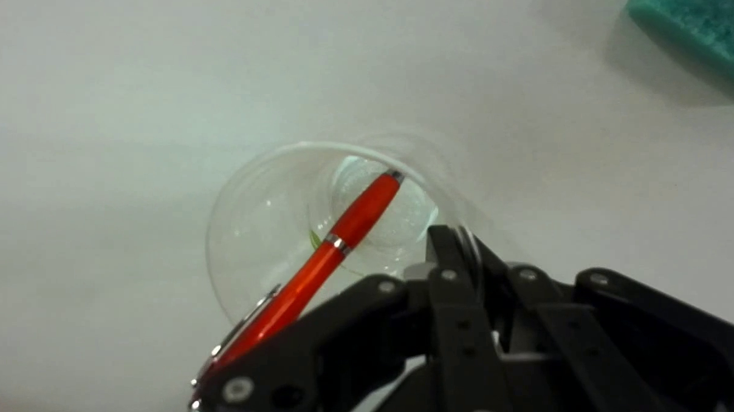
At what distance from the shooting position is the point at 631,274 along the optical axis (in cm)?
23.1

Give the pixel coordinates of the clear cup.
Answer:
(254, 230)

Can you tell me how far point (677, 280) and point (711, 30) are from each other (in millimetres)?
125

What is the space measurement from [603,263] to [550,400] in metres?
0.170

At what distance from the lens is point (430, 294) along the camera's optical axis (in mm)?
117

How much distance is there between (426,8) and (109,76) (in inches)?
5.84

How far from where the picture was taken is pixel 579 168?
21.3 cm

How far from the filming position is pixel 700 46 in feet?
0.588

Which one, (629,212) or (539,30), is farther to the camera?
(629,212)

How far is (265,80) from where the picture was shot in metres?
0.205

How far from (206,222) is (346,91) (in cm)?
10.0

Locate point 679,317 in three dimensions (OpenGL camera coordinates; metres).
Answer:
(0.075, -0.027, -0.106)

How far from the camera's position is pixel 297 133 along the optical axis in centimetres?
21.3

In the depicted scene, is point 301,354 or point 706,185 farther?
point 706,185

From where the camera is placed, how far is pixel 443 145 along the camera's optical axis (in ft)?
0.696

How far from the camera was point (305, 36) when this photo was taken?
19.7 cm

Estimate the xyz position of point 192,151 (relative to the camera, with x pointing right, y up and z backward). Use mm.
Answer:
(-85, 26, -219)

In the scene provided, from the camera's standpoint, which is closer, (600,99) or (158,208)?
(600,99)

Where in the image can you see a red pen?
[355,215]
